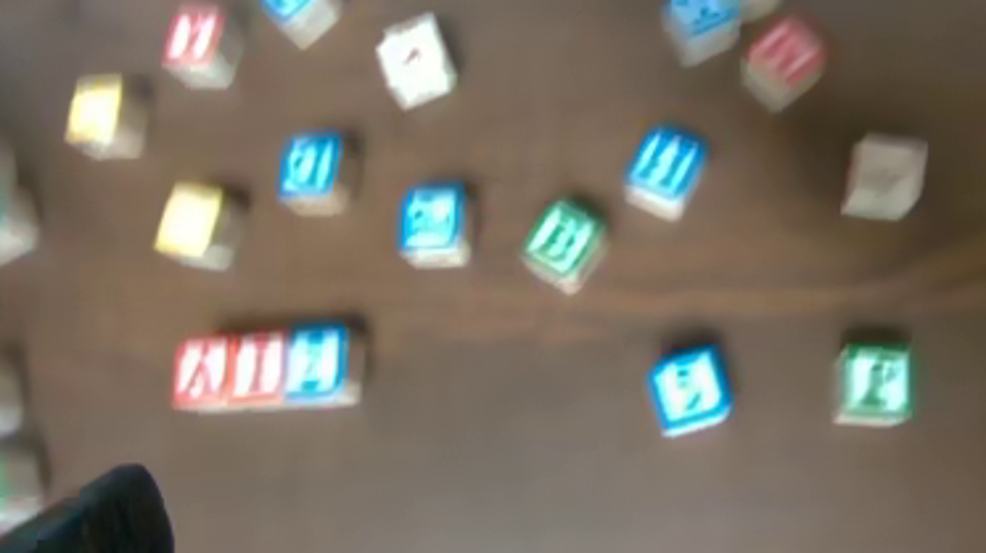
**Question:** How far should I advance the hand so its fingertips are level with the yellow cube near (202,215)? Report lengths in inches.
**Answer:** About 13.7 inches, forward only.

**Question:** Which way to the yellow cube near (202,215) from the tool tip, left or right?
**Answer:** The yellow cube near (202,215)? left.

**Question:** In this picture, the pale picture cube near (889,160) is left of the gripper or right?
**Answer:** The answer is right.

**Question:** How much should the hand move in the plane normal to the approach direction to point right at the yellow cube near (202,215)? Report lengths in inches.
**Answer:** It's 8.2 inches left and 5.0 inches down.

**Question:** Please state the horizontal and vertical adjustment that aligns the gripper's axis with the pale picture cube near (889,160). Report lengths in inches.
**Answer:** It's 6.0 inches right and 3.3 inches down.

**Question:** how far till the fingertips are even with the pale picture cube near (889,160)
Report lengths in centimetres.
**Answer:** Roughly 32.8 centimetres ahead of the tips.

